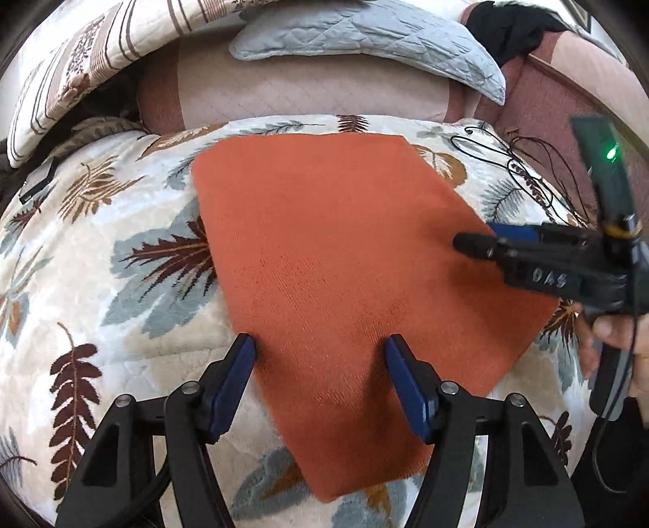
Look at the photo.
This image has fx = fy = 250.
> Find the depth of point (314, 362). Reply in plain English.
Point (314, 362) lies at roughly 4.6 inches from the camera.
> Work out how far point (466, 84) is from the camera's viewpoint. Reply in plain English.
Measured from the camera, point (466, 84) is 14.9 inches away.
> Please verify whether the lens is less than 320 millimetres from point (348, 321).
Yes
